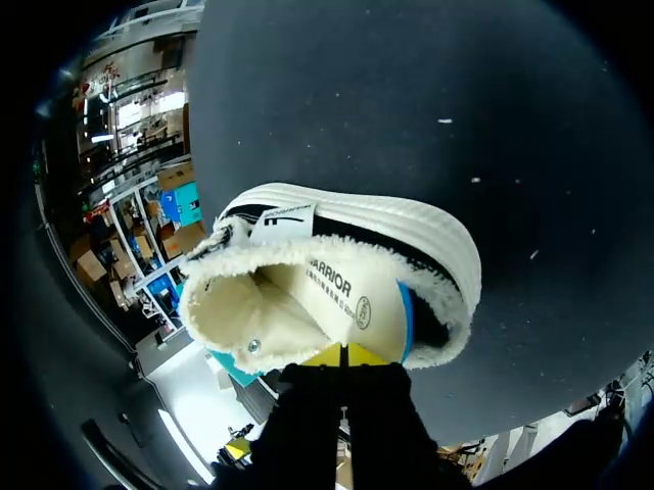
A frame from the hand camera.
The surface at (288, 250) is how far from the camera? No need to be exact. about 10 cm
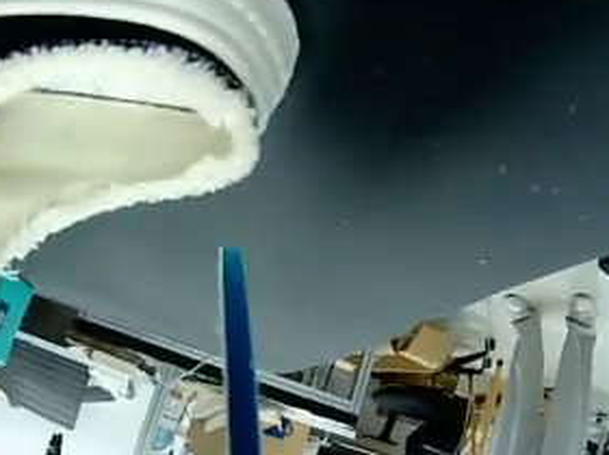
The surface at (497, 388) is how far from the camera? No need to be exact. about 254 cm
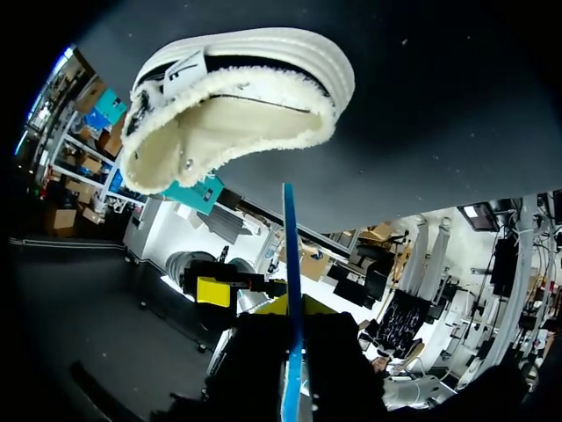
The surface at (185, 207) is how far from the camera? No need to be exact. about 308 cm
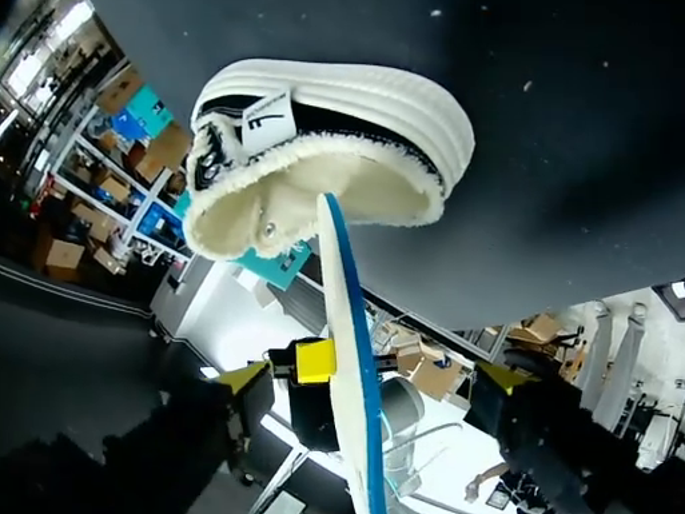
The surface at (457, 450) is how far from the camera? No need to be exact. about 252 cm
